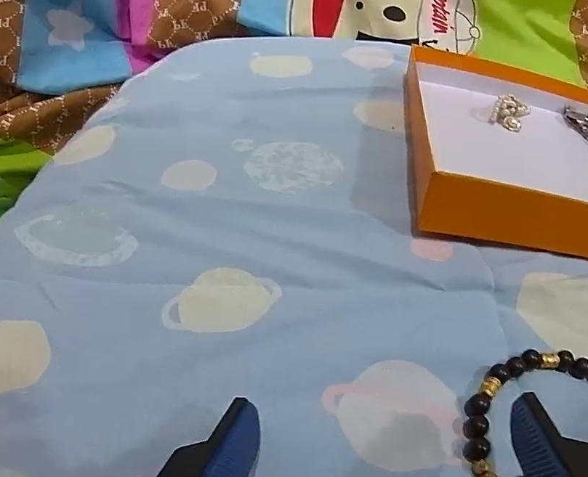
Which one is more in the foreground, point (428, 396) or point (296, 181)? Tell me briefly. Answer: Point (428, 396), by the look of it.
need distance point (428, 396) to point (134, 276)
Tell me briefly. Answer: roughly 4.9 inches
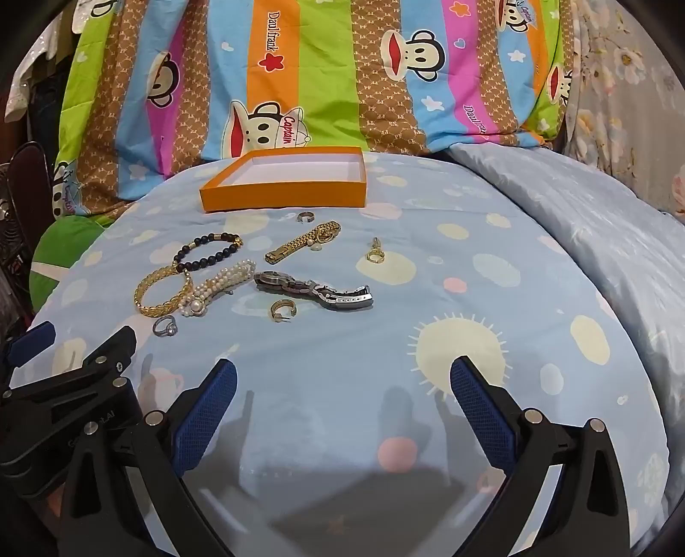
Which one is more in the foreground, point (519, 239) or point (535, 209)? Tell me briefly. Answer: Point (519, 239), by the look of it.
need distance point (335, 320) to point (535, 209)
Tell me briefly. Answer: roughly 13.5 inches
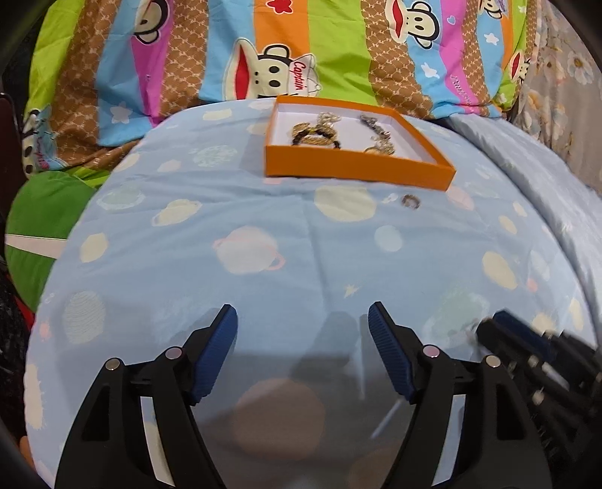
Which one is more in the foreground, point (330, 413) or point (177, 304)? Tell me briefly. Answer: Point (330, 413), by the look of it.
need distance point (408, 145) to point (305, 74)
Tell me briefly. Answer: roughly 12.2 inches
